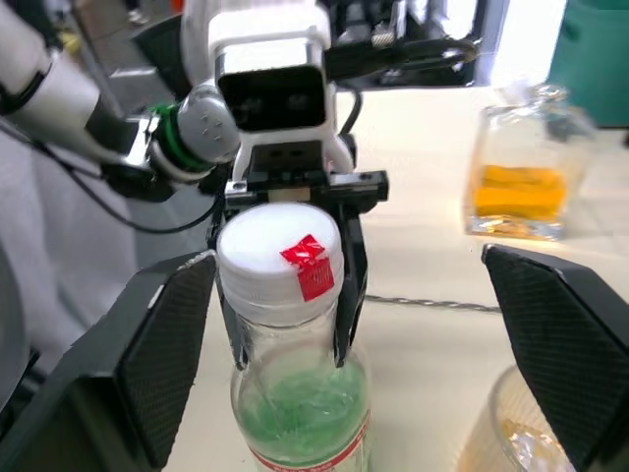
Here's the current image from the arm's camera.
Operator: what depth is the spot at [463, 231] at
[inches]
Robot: 16.0 inches
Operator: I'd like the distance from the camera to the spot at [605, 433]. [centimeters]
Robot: 6.3 centimeters
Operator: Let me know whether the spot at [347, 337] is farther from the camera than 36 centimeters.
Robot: no
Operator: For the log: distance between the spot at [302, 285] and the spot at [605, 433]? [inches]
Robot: 2.7 inches
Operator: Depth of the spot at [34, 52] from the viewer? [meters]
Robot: 0.261 meters
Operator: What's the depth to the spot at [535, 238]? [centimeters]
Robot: 39.0 centimeters
